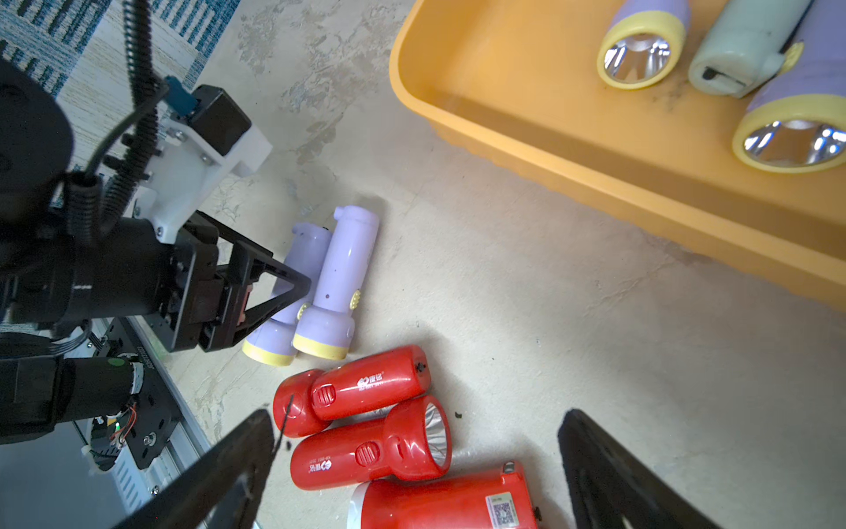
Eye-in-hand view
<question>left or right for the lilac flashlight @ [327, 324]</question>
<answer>left</answer>
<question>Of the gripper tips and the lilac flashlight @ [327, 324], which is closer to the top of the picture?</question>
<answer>the lilac flashlight @ [327, 324]</answer>
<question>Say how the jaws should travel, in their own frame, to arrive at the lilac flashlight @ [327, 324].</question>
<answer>left: 0.073 meters; down: 0.059 meters; forward: 0.128 meters</answer>
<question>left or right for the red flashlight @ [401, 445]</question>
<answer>left</answer>
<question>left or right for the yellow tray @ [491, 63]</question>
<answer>right</answer>
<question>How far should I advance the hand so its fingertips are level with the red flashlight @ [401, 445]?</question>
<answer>0.059 meters</answer>
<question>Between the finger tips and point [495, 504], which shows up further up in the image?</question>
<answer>the finger tips</answer>
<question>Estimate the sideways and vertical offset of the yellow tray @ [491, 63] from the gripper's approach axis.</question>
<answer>right: 0.065 meters; up: 0.118 meters</answer>
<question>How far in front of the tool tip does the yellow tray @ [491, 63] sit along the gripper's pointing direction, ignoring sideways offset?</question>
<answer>0.254 meters</answer>
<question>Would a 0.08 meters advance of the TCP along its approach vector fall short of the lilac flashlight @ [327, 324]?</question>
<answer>yes</answer>
